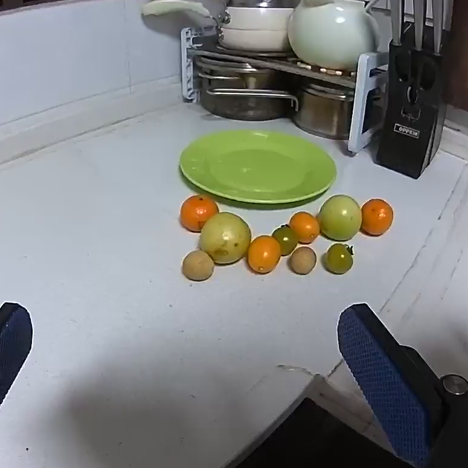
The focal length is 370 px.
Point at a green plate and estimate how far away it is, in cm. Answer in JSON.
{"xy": [261, 168], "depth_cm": 52.9}
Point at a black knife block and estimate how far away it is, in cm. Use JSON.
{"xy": [408, 146], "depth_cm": 49.3}
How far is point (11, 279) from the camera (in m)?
0.350
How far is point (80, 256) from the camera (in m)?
0.382
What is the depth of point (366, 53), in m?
0.482
